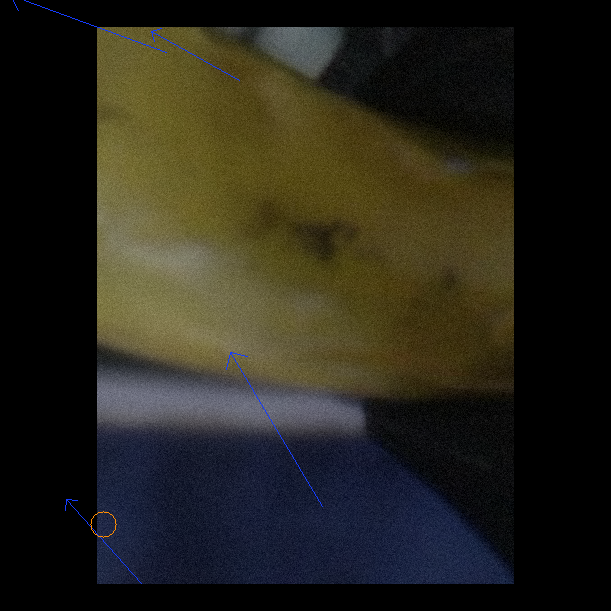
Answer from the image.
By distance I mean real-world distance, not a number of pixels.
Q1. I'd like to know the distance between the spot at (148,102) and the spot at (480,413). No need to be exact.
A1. 0.05 meters

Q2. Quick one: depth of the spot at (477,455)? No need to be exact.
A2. 0.09 meters

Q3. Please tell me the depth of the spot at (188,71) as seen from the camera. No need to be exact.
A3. 0.08 meters

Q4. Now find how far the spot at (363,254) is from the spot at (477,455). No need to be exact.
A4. 0.02 meters

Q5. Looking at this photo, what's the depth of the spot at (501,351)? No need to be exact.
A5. 0.10 meters

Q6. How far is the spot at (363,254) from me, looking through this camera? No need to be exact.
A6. 0.09 meters

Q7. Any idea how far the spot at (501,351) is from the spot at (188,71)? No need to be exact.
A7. 0.05 meters

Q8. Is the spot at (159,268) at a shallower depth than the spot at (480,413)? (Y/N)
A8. Y

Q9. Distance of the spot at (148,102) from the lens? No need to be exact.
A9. 0.08 meters

